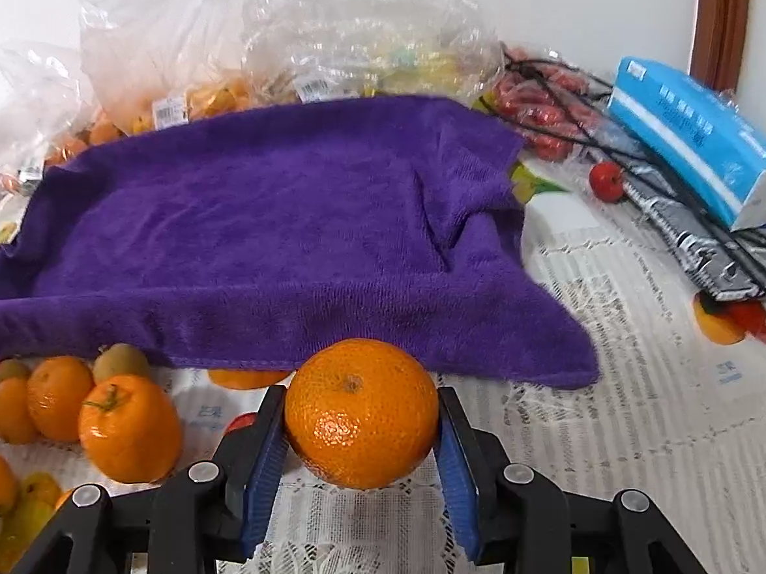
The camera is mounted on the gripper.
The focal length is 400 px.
To move the small red fruit at column 605, row 176 onto the spot where the small orange at column 362, row 412 is, which way and how far in camera left/right, up/down and forward/back? Measure in millimetres.
left by 162, down by 108 and back by 127
Compared with the small orange at column 362, row 412, is the purple towel at column 253, row 238 farther from the camera or closer to it?
farther
Quick check: is the small orange at column 362, row 412 more than 60 mm wide?
No
Toward which side of the frame must the small red fruit at column 605, row 176 be moved to get to the purple towel at column 253, row 238? Say left or right.
left
In the camera image, is the purple towel at column 253, row 238 up or down from the small orange at column 362, row 412?
up
